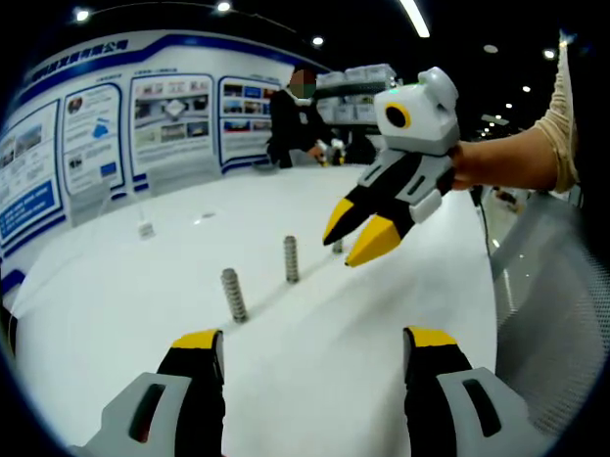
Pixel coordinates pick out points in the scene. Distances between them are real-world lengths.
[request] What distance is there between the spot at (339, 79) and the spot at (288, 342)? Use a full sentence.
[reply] The distance of the spot at (339, 79) from the spot at (288, 342) is about 294.5 centimetres.
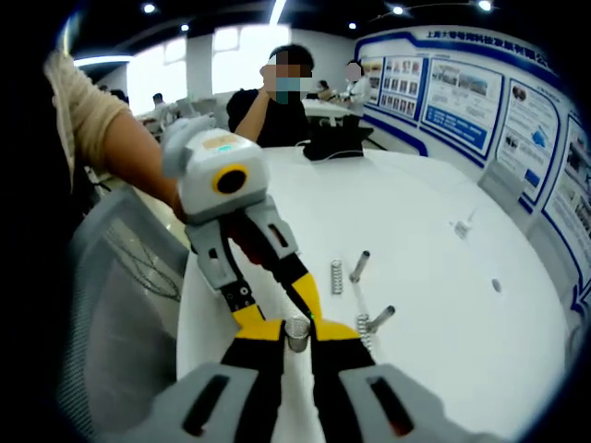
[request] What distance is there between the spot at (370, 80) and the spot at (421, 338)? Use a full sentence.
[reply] The distance of the spot at (370, 80) from the spot at (421, 338) is about 446.2 centimetres.
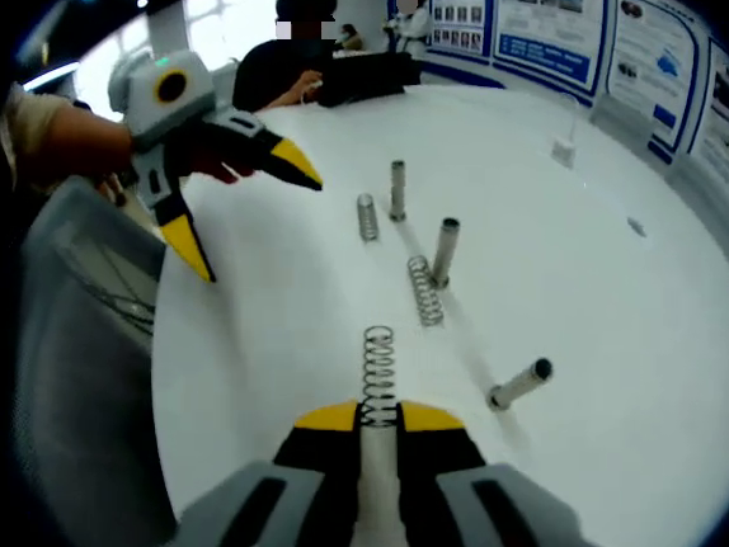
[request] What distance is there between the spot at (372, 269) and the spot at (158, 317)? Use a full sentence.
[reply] The distance of the spot at (372, 269) from the spot at (158, 317) is about 20.5 centimetres.
